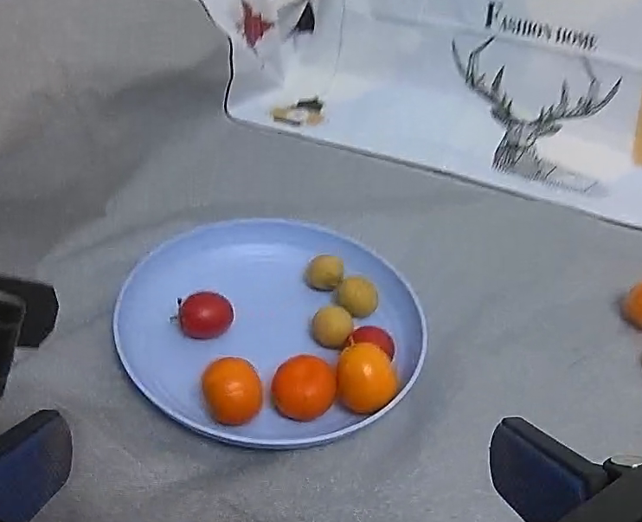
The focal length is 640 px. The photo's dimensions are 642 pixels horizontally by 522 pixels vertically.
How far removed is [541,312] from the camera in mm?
460

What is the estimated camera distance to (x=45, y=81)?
40.9 cm

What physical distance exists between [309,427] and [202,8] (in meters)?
0.41

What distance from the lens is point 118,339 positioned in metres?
0.37

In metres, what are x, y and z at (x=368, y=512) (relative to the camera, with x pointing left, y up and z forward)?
(-0.026, -0.131, 0.321)

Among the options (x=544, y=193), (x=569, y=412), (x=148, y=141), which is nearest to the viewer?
(x=569, y=412)

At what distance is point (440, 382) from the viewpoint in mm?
400

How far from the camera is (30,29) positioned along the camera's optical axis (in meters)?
0.42

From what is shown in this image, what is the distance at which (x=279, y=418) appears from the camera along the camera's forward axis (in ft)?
1.18

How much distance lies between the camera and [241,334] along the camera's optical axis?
1.351ft

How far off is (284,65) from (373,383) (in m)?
0.47

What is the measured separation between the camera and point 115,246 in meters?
0.46

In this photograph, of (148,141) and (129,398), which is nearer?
(129,398)

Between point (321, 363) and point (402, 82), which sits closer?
point (321, 363)

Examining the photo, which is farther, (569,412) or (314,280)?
(314,280)

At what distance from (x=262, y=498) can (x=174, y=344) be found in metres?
0.12

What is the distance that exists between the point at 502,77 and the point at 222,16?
307 millimetres

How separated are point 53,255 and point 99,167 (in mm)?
77

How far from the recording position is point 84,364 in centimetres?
37.1

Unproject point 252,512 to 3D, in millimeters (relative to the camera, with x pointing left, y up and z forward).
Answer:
(34, -128, 312)

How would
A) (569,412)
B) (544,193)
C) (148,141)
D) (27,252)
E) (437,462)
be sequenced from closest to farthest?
1. (437,462)
2. (569,412)
3. (27,252)
4. (148,141)
5. (544,193)

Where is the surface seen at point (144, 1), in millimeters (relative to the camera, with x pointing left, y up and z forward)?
(150, 226, 515)

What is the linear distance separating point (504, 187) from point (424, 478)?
12.87 inches
